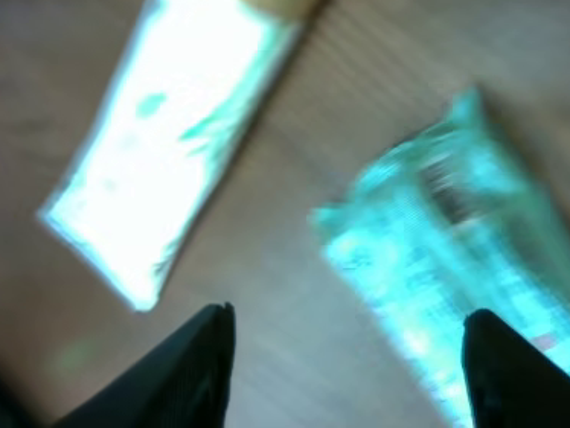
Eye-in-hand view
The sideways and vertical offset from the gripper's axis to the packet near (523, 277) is 5.6 cm right and 3.3 cm down.
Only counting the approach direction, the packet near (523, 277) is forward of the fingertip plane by 5.7 cm.
